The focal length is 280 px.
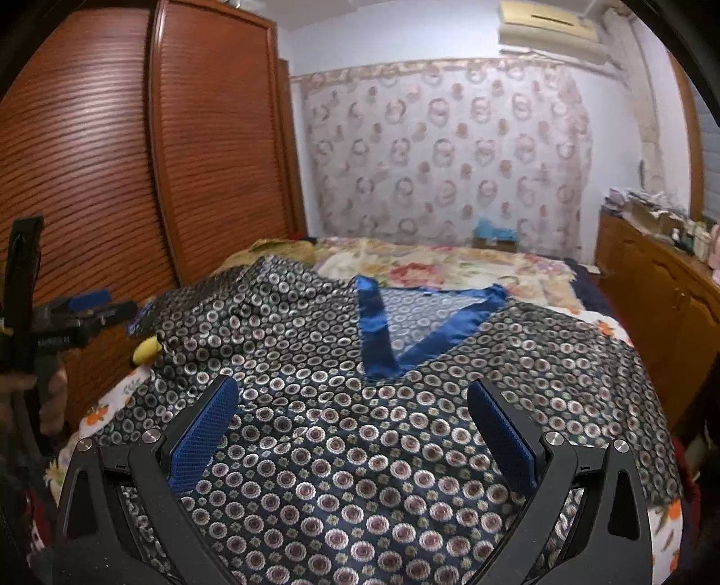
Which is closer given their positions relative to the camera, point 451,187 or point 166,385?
point 166,385

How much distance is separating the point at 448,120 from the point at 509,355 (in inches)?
77.05

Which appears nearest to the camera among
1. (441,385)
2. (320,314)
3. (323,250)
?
(441,385)

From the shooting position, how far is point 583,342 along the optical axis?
241 millimetres

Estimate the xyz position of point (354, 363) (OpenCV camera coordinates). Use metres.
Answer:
(0.002, 0.068, 0.283)

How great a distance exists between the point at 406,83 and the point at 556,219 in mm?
1483

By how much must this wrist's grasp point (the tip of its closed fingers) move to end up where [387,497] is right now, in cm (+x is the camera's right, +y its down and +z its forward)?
(2.3, 10.2, 2.5)

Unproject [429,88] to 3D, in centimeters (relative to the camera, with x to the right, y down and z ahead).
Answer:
(55.5, -151.1, 152.1)

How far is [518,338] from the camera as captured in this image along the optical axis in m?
0.273

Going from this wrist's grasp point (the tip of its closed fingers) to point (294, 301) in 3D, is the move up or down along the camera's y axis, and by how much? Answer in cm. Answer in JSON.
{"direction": "up", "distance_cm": 3.2}

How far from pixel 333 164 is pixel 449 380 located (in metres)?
2.179

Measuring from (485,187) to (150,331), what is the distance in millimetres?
2062

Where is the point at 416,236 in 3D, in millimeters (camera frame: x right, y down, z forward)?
(500, -479, 2082)

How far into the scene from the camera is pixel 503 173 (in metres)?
1.620

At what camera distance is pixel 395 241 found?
2.171 metres

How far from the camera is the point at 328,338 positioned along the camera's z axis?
0.330m

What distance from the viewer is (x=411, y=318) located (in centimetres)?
34.9

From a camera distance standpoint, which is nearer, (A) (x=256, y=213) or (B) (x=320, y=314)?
(B) (x=320, y=314)

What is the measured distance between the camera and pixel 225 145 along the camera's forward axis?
903 mm

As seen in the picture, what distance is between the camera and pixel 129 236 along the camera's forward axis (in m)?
0.638

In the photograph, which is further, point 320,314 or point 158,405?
point 320,314

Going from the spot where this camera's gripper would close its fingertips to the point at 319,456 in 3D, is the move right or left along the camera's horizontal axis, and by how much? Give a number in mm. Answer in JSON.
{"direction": "left", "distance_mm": 27}

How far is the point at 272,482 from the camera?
0.569ft

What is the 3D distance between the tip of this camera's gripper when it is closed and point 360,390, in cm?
12.7

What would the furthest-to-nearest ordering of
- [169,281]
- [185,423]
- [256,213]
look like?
[256,213], [169,281], [185,423]

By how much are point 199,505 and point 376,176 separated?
216.9 cm

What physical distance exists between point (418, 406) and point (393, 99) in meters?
2.137
